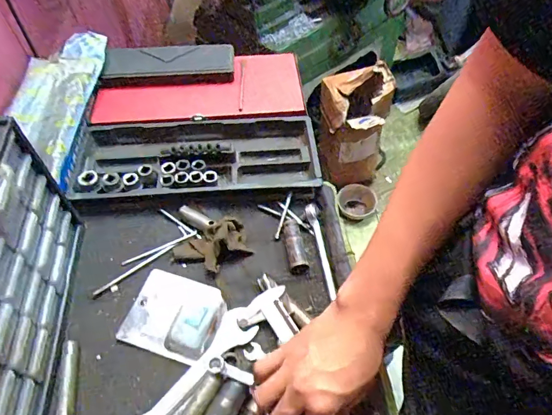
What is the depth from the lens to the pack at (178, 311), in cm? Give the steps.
Opposite edges: (134, 301), (216, 331)
True size parallel to the image plane ≈ 11.3 cm
Size in the image = sqrt((216 - 134)^2 + (331 - 301)^2) = 87 px
Focal length ≈ 410 px
Distance = focal length * true size / size in the image = 410 * 11.3 / 87 = 53.3 cm
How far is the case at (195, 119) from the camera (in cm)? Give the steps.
Opposite edges: (70, 166), (318, 152)
True size parallel to the image plane ≈ 43.7 cm
Size in the image = sqrt((318 - 70)^2 + (166 - 152)^2) = 248 px
Distance = focal length * true size / size in the image = 410 * 43.7 / 248 = 72.2 cm
